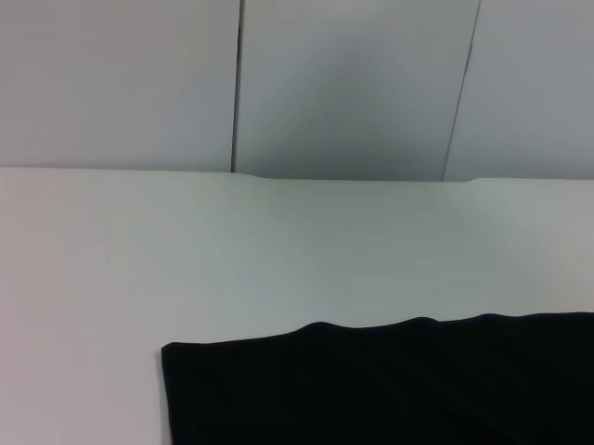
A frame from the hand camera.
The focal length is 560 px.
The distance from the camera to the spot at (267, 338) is 44 centimetres.
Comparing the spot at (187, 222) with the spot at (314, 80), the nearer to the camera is the spot at (187, 222).
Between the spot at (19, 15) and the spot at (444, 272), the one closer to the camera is the spot at (444, 272).
